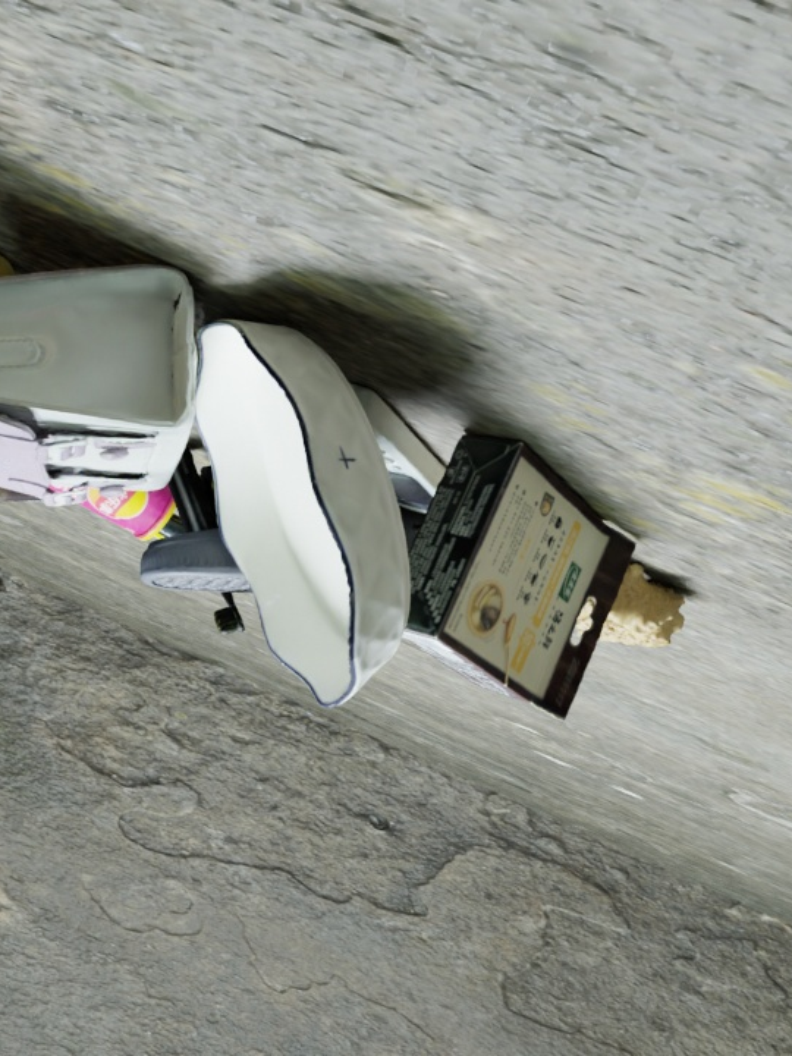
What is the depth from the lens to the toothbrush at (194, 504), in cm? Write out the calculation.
Edges: (183, 457), (229, 633)
Physical size across the view ≈ 12.9 cm
Size in the image = √((229 - 183)² + (633 - 457)²) = 182 px
Focal length ≈ 1350 px
Distance from the camera = focal length · physical size / size in the image = 1350 · 12.9 / 182 = 95.7 cm
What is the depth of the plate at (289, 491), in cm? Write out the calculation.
Edges: (220, 322), (347, 701)
Physical size across the view ≈ 20.6 cm
Size in the image = √((347 - 220)² + (701 - 322)²) = 400 px
Distance from the camera = focal length · physical size / size in the image = 1350 · 20.6 / 400 = 69.5 cm
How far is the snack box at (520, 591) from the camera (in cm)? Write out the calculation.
Edges: (551, 467), (457, 669)
Physical size across the view ≈ 12.1 cm
Size in the image = √((551 - 457)² + (669 - 467)²) = 223 px
Distance from the camera = focal length · physical size / size in the image = 1350 · 12.1 / 223 = 73.3 cm
